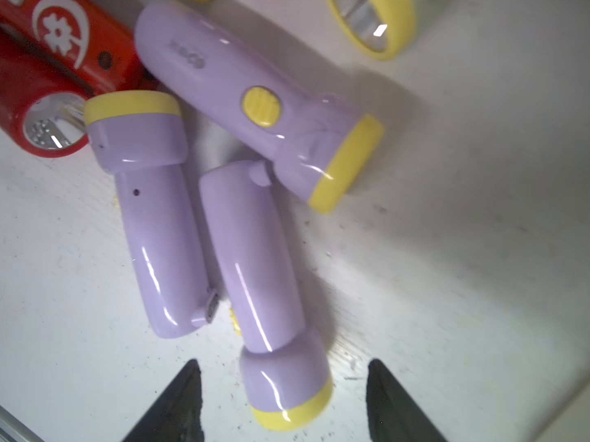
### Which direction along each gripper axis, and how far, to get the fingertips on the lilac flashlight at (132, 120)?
7.1 centimetres to the left, 6.9 centimetres up, 6.8 centimetres forward.

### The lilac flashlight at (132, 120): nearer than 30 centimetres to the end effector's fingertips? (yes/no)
Yes.

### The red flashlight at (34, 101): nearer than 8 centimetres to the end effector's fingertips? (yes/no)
No.

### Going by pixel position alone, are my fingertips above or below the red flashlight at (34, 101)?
Below.

